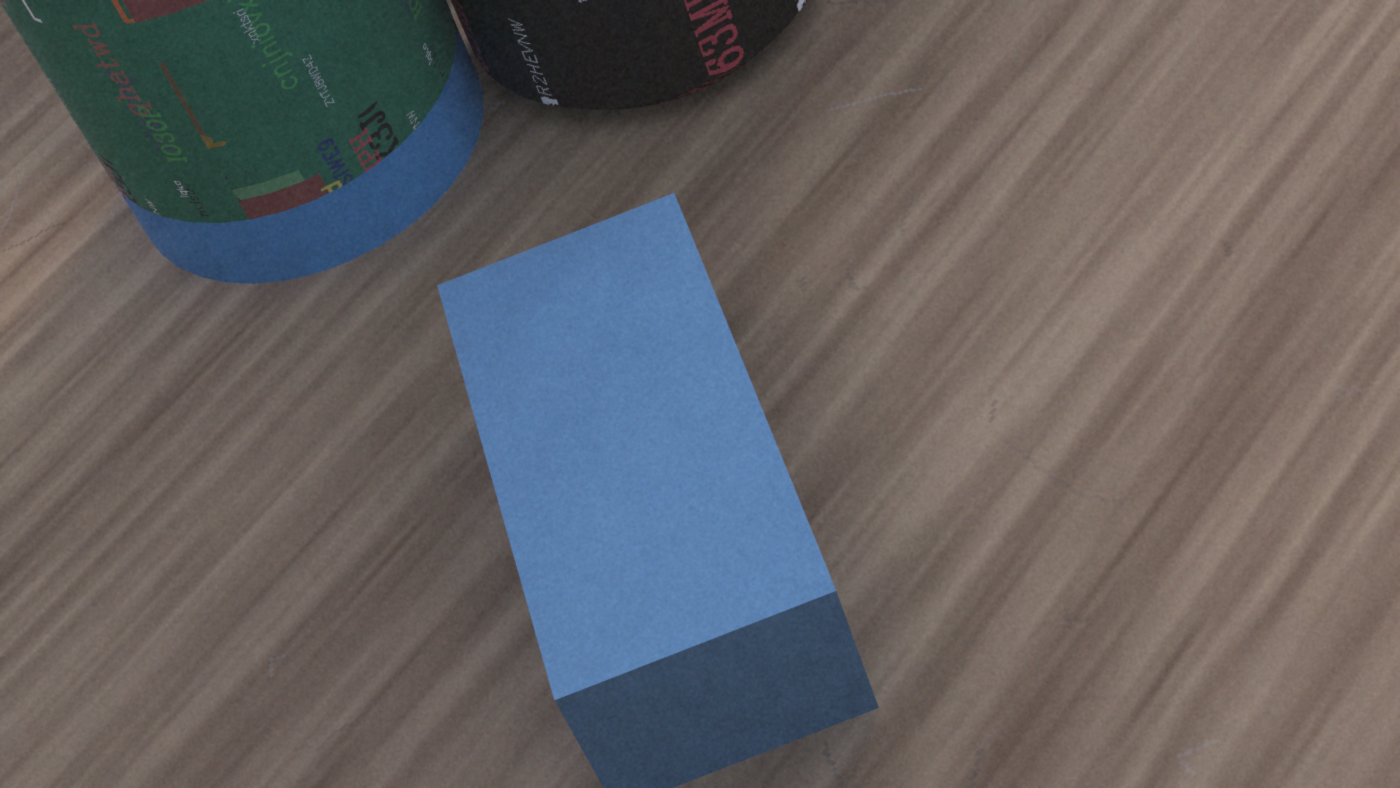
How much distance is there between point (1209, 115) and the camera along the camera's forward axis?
0.351 m

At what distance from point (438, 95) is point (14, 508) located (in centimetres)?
9.6

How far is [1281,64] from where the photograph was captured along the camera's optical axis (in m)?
0.354

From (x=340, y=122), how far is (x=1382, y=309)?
0.530 feet

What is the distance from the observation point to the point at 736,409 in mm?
300

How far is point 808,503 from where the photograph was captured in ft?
1.057

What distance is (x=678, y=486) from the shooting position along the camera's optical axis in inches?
11.59

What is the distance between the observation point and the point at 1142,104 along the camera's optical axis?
0.356 metres

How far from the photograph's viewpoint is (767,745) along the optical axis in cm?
29.7

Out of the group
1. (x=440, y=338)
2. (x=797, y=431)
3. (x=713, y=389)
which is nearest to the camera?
(x=713, y=389)

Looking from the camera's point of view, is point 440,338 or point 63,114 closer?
point 440,338

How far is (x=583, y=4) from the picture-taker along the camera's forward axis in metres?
0.361

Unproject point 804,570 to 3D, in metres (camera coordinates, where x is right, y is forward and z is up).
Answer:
(0.013, 0.281, -0.022)

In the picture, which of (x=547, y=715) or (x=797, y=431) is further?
(x=797, y=431)

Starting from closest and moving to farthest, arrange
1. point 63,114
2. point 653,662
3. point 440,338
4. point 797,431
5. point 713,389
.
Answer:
point 653,662, point 713,389, point 797,431, point 440,338, point 63,114

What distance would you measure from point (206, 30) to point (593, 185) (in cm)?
7.0

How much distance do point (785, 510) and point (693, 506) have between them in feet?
0.041

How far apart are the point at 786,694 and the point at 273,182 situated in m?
0.130

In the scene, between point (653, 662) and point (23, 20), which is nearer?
point (653, 662)

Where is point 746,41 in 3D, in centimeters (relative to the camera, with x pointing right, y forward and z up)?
(0.8, 37.5, 5.8)

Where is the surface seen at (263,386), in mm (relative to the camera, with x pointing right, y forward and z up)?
(-70, 365, 1)

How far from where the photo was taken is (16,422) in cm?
37.5
